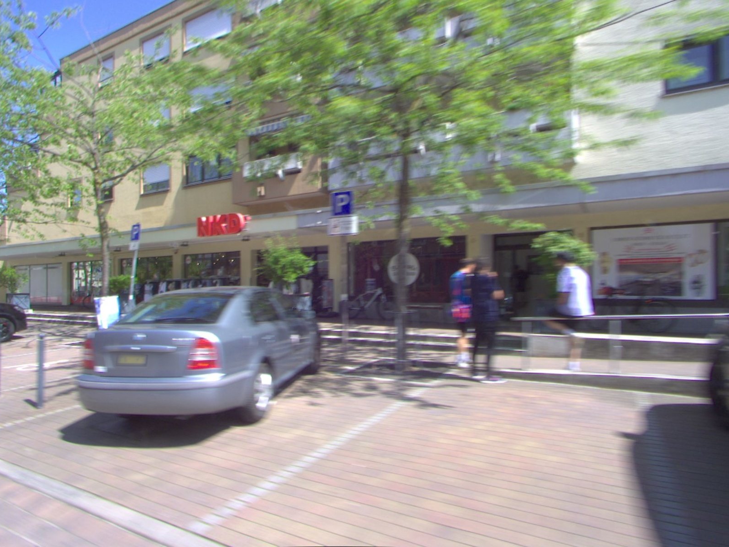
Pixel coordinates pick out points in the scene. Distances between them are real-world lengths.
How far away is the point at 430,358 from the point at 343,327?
364 cm

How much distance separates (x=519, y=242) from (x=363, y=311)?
5.97m

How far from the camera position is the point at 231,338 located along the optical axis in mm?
4244

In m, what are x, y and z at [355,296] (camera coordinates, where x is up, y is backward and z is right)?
(-0.69, -13.68, -0.30)

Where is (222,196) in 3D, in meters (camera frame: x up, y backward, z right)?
(2.90, -17.24, -5.60)

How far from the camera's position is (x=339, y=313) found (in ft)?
47.7

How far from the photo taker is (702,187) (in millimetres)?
8511

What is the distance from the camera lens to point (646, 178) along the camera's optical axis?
29.2 ft

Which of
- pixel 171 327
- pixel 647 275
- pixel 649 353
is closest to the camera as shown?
pixel 171 327

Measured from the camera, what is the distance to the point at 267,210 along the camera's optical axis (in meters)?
16.1

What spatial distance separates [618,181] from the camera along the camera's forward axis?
29.9 ft

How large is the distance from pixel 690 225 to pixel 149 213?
752 inches

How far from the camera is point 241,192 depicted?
15.7 m

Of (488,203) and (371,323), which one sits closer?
(488,203)

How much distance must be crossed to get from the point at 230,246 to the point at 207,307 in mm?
11857

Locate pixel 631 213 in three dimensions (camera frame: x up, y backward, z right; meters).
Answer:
(1.34, -10.85, 6.18)

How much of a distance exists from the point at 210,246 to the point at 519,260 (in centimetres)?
1155

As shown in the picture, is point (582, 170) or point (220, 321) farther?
point (582, 170)

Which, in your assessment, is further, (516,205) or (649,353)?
(516,205)

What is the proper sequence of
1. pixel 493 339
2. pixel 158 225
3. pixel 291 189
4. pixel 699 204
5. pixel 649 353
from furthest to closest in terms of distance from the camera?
pixel 158 225 > pixel 291 189 > pixel 699 204 > pixel 649 353 > pixel 493 339

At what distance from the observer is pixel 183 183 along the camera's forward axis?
18330 millimetres

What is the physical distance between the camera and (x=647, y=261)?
10.7 meters

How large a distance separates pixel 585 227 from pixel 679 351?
4.40m
